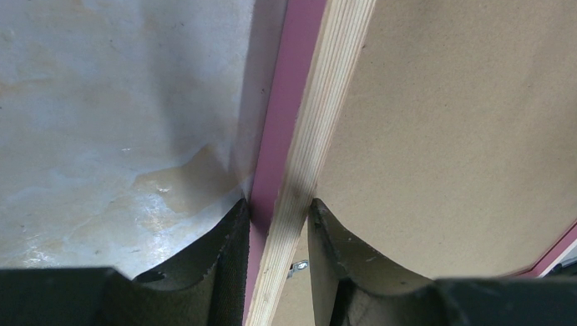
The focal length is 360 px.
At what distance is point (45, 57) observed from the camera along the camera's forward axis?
0.087 m

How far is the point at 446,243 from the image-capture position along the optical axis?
252mm

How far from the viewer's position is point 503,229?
11.17 inches

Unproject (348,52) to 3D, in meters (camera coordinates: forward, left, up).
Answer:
(0.108, -0.018, 0.033)

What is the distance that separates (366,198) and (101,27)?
0.132 m

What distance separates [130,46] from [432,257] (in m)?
0.237

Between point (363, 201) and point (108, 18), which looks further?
point (363, 201)

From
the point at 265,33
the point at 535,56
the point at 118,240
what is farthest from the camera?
the point at 535,56

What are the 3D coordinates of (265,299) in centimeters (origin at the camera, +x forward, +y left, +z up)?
(16.9, 1.1, -6.4)

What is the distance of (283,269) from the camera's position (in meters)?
0.161

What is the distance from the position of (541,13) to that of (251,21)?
126mm

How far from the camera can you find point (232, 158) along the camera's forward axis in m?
0.132

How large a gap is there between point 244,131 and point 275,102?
0.016m

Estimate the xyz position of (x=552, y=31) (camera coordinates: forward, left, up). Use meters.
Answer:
(0.160, -0.116, 0.058)

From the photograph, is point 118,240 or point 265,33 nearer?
point 265,33

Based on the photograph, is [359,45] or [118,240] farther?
[118,240]

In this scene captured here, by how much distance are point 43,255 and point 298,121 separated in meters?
0.101

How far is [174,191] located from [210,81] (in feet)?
0.147

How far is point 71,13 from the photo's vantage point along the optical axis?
8.3 centimetres

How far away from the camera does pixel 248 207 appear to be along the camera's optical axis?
14.5 cm

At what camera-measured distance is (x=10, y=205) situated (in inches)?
4.21

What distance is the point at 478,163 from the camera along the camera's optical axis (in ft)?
0.663

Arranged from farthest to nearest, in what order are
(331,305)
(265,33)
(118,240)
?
(118,240), (265,33), (331,305)
